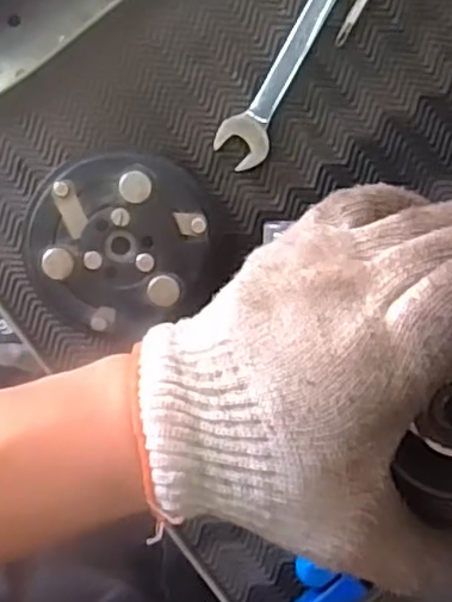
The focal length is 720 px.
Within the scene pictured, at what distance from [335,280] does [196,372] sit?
6.0cm

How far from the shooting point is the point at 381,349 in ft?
0.776

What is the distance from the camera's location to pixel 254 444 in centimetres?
25.6

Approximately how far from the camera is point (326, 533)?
0.866 feet

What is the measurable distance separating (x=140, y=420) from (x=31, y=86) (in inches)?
10.10

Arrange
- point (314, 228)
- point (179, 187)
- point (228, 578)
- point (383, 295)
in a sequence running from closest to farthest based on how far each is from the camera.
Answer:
point (383, 295), point (314, 228), point (179, 187), point (228, 578)

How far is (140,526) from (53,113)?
27.5cm

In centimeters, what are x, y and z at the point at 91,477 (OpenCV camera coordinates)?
(-4.7, 6.0, 25.9)

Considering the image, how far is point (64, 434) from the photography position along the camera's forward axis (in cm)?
26.2

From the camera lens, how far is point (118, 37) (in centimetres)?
42.5

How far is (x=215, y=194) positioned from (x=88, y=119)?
0.300ft

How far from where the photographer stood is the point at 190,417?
10.23 inches

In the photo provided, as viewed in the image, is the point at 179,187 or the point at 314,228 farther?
the point at 179,187

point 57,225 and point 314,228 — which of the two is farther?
point 57,225

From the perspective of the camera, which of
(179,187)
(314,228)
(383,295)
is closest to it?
(383,295)

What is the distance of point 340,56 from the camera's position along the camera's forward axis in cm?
42.6

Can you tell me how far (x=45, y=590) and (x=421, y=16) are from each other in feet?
1.328

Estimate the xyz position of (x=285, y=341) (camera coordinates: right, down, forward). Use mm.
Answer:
(20, 13, 251)

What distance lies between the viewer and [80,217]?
0.409 metres

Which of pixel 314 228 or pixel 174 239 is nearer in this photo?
pixel 314 228

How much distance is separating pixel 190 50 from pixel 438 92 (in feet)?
0.509

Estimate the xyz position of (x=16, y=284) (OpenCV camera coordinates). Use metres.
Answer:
(-0.131, -0.011, 0.453)

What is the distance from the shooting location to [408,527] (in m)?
0.273
